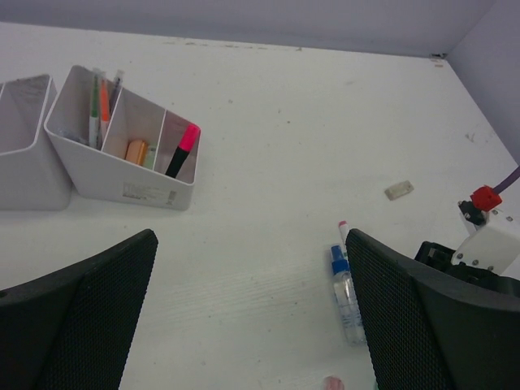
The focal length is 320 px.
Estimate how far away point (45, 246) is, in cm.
36.5
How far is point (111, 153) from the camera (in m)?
0.355
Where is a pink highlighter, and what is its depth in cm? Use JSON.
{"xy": [192, 133], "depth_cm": 40.1}
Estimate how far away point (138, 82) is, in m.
0.514
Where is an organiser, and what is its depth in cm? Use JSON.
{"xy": [101, 175], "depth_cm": 35.2}
